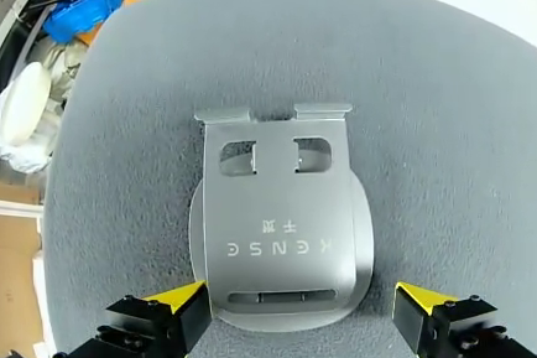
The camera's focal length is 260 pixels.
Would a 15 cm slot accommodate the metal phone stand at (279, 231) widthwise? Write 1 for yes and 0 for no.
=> 1
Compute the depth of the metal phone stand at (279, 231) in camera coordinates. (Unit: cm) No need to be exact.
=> 10
